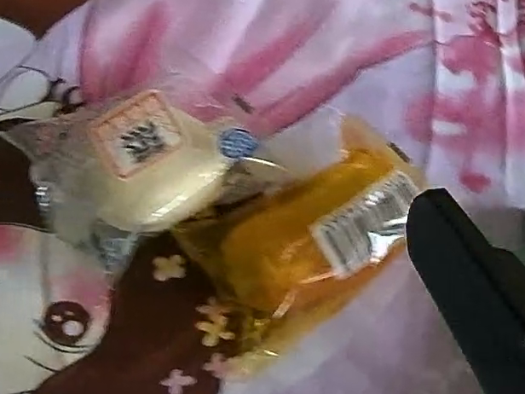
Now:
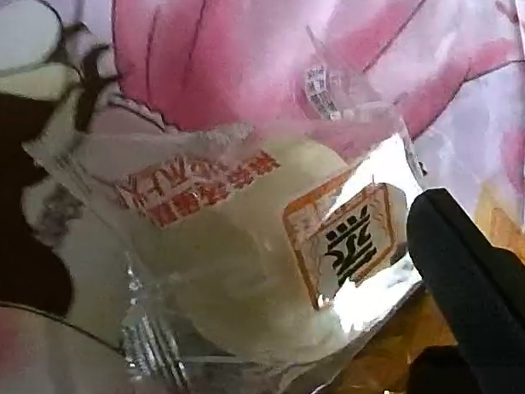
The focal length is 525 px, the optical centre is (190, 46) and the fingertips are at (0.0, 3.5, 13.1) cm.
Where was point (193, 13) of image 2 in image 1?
[129, 63]
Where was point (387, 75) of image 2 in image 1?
[284, 78]
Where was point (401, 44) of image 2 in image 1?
[300, 54]
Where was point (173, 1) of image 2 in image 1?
[116, 58]
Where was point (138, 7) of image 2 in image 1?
[94, 64]
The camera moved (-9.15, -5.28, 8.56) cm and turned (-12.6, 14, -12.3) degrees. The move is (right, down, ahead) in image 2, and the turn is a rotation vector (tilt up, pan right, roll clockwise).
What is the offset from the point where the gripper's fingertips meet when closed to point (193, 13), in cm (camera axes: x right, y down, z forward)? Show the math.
Match in image 1: (129, 63)
Lens distortion: small
Corrected for the turn = (129, 63) rotated by (12.6, -14, 12.3) degrees = (1, -85)
Disparity in x = 1 − 193 = -192 px
Pixels from centre = 1 − 190 = -189 px
Depth = (focal length × move right − pixels from centre × move ahead) / disparity = (525 × (-9.15) − (-189) × 8.56) / (-192) = (-4803.75 − (-1617.84)) / (-192) = -3185.91 / (-192) = 16.6 cm
Right of the camera = (x − centre x) × depth / focal length = (193 − 190) × 16.6 / 525 = 0.1 cm
Down from the camera = (y − centre y) × depth / focal length = (13 − 46) × 16.6 / 525 = -1.0 cm
From the fingertips = (right, down, depth) − fingertips = (0.1, -1.0, 16.6) − (0.0, 3.5, 13.1) = (0.1, -4.5, 3.5) cm
Would closing now pinch that exact spot? no
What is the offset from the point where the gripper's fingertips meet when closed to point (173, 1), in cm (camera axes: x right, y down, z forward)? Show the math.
Match in image 1: (116, 58)
Lens distortion: small
Corrected for the turn = (116, 58) rotated by (12.6, -14, 12.3) degrees = (-13, -94)
Disparity in x = -13 − 173 = -186 px
Pixels from centre = -13 − 190 = -203 px
Depth = (focal length × move right − pixels from centre × move ahead) / disparity = (525 × (-9.15) − (-203) × 8.56) / (-186) = (-4803.75 − (-1737.68)) / (-186) = -3066.07 / (-186) = 16.5 cm
Right of the camera = (x − centre x) × depth / focal length = (173 − 190) × 16.5 / 525 = -0.5 cm
Down from the camera = (y − centre y) × depth / focal length = (1 − 46) × 16.5 / 525 = -1.4 cm
From the fingertips = (right, down, depth) − fingertips = (-0.5, -1.4, 16.5) − (0.0, 3.5, 13.1) = (-0.5, -4.9, 3.4) cm
Would closing now pinch that exact spot? no
